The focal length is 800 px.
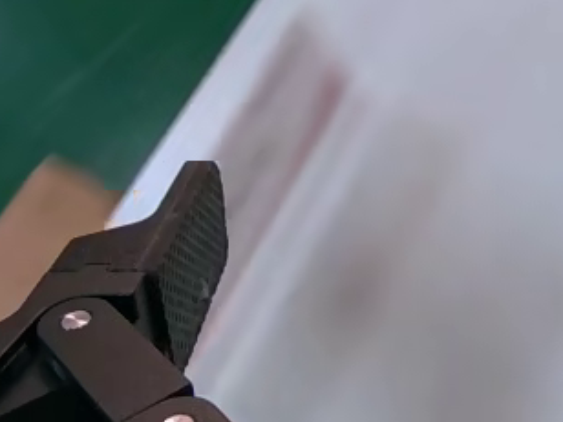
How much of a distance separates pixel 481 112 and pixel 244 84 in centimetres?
11.8

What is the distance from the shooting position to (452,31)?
385 millimetres

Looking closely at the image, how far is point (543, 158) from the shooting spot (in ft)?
1.207

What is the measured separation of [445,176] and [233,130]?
10.6cm

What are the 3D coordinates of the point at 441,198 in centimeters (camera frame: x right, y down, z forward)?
(7.7, -0.6, 37.5)

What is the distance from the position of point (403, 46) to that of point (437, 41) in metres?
0.018

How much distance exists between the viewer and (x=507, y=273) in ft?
1.196

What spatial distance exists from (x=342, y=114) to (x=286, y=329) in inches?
4.18

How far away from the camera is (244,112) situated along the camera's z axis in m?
0.398

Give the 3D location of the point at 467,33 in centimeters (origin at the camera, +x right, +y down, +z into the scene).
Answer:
(9.2, -8.8, 38.3)

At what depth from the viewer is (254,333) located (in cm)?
38.4

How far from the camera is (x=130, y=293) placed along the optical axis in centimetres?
12.2

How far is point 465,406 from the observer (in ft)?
1.183

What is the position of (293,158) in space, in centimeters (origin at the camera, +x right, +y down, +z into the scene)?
(0.7, -2.6, 39.0)

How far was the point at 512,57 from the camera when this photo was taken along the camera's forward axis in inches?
14.83

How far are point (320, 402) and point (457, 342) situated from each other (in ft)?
0.224

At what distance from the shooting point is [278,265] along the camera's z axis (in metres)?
0.386

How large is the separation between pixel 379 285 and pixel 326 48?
12.0cm
